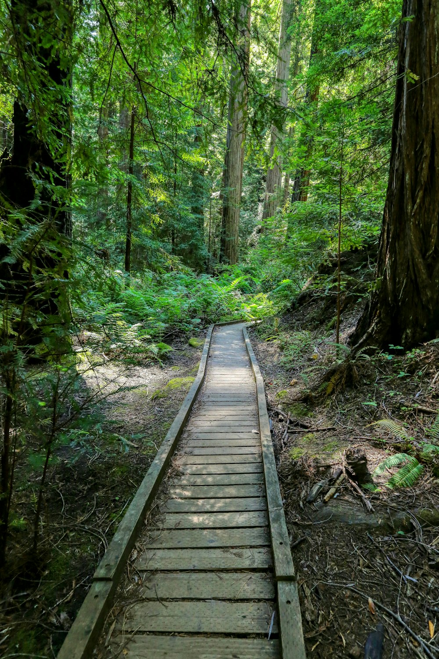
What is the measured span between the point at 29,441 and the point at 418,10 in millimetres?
6559

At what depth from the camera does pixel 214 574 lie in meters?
2.45

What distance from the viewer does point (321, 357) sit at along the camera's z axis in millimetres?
6340

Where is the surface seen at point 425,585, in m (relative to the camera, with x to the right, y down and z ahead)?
(1.33, 1.66, 2.30)

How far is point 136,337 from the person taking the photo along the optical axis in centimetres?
720

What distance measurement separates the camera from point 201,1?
2842 mm

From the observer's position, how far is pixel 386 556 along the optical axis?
254 centimetres

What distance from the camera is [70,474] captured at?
3.64 meters

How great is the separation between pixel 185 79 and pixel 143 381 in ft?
15.4

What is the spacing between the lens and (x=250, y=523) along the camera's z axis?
115 inches

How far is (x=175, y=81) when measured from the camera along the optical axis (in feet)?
15.6

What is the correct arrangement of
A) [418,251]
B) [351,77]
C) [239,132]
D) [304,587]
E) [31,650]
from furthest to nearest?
[351,77], [418,251], [239,132], [304,587], [31,650]

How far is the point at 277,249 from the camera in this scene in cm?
1047

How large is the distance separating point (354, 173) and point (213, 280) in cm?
851

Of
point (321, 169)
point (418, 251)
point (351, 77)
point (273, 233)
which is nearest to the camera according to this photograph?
point (418, 251)

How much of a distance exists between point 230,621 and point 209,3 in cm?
454

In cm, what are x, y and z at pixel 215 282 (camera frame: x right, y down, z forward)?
(-15, -192, 1444)

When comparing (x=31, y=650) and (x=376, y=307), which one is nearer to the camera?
(x=31, y=650)

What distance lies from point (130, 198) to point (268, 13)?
5048mm

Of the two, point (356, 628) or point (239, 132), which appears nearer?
point (356, 628)

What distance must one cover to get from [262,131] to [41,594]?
4.12 metres

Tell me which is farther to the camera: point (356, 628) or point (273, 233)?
point (273, 233)

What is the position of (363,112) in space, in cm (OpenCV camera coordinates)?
(238, -357, 586)
